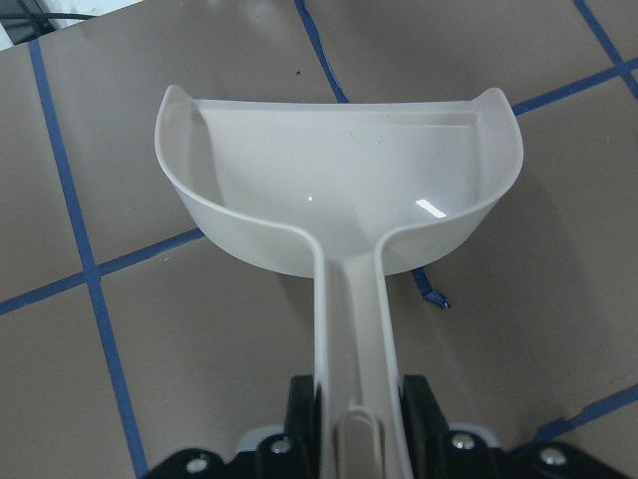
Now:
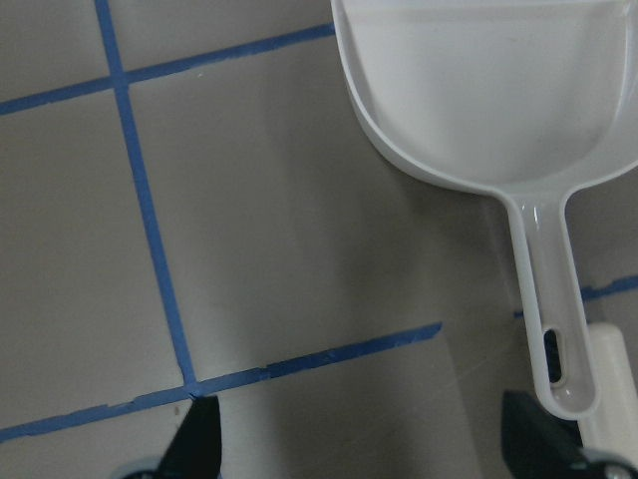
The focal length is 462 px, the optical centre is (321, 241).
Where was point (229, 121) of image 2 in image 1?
[196, 297]
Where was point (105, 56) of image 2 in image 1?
[78, 253]
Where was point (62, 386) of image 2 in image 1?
out of view
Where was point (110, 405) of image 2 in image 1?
out of view
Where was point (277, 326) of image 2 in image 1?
out of view
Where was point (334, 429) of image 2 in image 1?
out of view
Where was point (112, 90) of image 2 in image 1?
[85, 283]
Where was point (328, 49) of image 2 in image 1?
hidden
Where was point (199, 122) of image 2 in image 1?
[168, 302]
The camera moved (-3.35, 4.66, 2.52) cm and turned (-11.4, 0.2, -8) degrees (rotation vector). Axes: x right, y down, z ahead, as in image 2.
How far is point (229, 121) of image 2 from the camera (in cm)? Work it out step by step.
Match in image 1: (196, 297)
Lens distortion: small
With the camera's turn undone = (196, 297) rotated by (11.4, -0.2, 8) degrees = (194, 187)
Shift in y = 187 - 121 = 66 px
Pixels from centre = 187 - 241 = -54 px
Depth = (focal length * move down - pixels from centre * move ahead) / shift = (462 * 4.66 - (-54) * 2.52) / 66 = (2152.92 - (-136.08)) / 66 = 2289 / 66 = 34.7 cm
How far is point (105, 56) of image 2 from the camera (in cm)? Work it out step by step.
Match in image 1: (78, 253)
Lens distortion: small
With the camera's turn undone = (78, 253) rotated by (11.4, -0.2, 8) degrees = (78, 125)
Shift in y = 125 - 56 = 69 px
Pixels from centre = 125 - 241 = -116 px
Depth = (focal length * move down - pixels from centre * move ahead) / shift = (462 * 4.66 - (-116) * 2.52) / 69 = (2152.92 - (-292.32)) / 69 = 2445.24 / 69 = 35.4 cm
